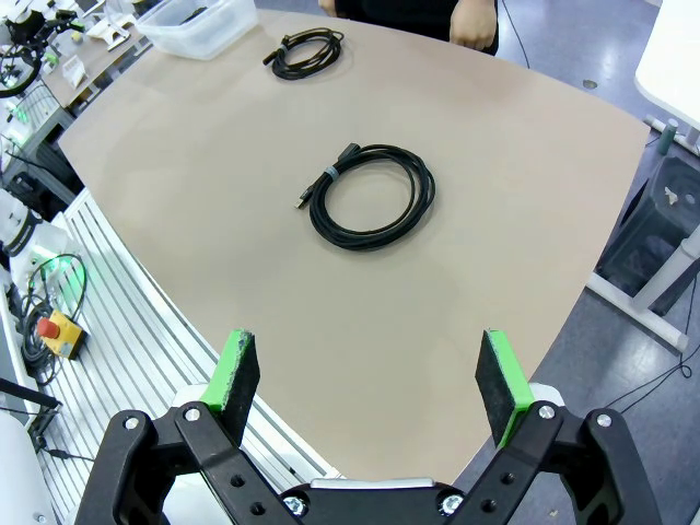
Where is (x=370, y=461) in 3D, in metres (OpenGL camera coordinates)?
(0.018, -0.183, -0.349)

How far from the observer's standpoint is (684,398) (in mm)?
932

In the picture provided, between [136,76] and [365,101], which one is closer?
[365,101]

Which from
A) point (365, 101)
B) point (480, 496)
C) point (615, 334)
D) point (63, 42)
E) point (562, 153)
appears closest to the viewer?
point (480, 496)

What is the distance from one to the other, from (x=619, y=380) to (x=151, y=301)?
4.359 ft

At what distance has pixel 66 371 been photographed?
675mm

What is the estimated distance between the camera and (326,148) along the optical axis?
53.7cm

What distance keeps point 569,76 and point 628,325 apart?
1.286 metres

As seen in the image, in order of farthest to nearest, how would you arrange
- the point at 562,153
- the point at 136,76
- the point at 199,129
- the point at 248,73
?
the point at 136,76 → the point at 248,73 → the point at 199,129 → the point at 562,153

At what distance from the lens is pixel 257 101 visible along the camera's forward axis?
2.073 ft

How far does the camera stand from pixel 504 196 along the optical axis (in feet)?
1.433

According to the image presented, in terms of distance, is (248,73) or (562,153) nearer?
(562,153)

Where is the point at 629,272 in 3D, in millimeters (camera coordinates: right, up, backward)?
(923, -11, -1092)

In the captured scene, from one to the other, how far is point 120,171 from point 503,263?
27.04 inches

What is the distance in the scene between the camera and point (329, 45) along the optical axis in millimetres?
630

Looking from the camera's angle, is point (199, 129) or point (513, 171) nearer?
point (513, 171)

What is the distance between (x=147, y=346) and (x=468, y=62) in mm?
733

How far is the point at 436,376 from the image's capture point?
1.212 ft

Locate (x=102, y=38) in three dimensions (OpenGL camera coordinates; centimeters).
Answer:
(-144.2, 133.5, -168.2)

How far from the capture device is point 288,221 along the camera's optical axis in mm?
495

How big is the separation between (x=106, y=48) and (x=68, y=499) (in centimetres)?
209.5

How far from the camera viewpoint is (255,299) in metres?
0.458

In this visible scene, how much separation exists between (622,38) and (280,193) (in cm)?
242.0
